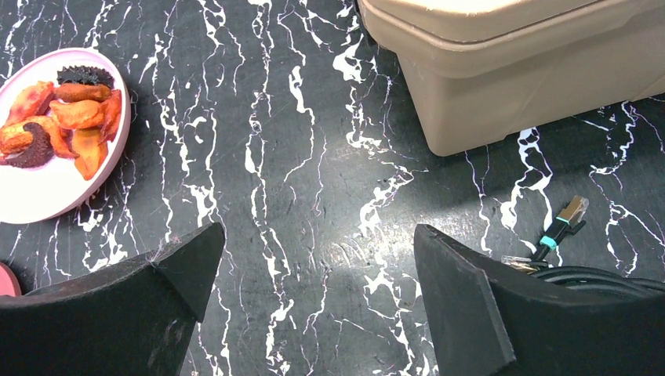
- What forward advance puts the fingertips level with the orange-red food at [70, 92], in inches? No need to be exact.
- About 9 in
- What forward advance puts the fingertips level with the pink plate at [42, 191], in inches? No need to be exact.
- About 6 in
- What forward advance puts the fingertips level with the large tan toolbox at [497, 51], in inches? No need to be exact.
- About 1 in
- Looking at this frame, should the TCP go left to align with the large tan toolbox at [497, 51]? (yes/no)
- No
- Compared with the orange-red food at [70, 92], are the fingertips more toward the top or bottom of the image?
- Bottom
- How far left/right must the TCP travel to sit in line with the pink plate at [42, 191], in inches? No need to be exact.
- Left 12 in
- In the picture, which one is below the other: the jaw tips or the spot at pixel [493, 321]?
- The spot at pixel [493, 321]
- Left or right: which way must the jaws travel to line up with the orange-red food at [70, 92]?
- Left
